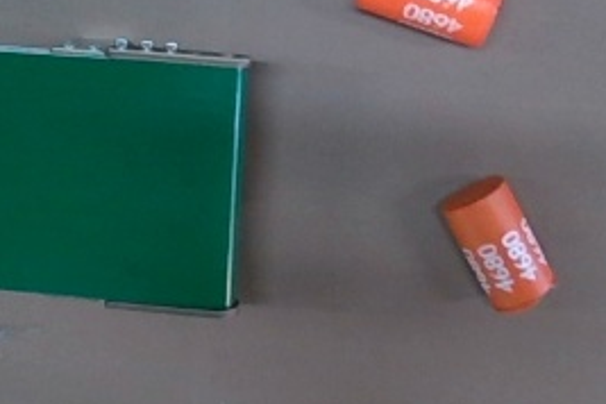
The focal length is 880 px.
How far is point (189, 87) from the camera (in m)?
0.511
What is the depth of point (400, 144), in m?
0.583
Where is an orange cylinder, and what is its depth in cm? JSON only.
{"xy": [482, 216], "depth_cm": 55.1}
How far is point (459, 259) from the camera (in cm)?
60.5
